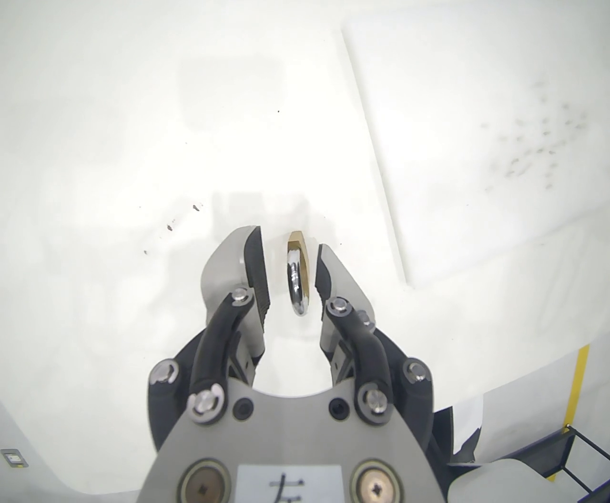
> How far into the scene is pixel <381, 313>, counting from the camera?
0.199 m
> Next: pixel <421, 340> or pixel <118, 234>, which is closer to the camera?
pixel <118, 234>
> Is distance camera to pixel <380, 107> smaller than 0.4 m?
yes
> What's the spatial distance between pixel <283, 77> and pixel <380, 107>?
0.070 m
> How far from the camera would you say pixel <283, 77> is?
0.147 m
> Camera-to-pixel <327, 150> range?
0.161 m
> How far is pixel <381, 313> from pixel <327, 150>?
0.142 m
